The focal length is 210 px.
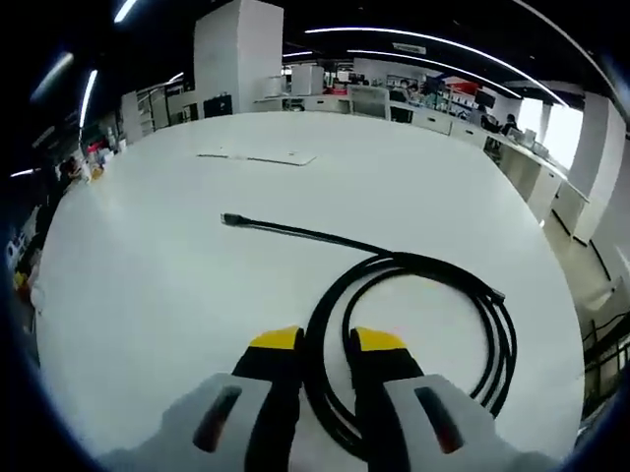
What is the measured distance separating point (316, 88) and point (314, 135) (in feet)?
6.91

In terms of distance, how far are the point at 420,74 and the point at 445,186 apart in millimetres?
5927

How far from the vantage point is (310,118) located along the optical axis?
2.340 feet

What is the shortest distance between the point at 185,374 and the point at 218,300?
0.07 metres

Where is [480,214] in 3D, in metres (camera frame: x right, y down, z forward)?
(0.225, -0.037, 0.239)

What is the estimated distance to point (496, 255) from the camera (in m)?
0.18

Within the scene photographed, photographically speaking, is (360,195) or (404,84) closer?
(360,195)

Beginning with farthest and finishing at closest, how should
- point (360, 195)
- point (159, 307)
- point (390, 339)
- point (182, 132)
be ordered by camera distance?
point (182, 132), point (360, 195), point (159, 307), point (390, 339)

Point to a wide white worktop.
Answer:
(148, 285)

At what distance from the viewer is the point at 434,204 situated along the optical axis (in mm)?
251

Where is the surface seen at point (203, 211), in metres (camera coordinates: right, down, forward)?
(-0.157, -0.036, 0.231)

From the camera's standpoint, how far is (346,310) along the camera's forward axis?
0.14 m

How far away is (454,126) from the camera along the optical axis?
150.7 cm

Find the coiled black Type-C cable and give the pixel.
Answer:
(423, 295)

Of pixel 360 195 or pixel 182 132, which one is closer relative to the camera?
pixel 360 195

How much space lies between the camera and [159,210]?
237mm

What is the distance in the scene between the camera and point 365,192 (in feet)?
0.87

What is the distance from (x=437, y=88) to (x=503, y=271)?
6.03 m

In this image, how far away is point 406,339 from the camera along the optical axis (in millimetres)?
123
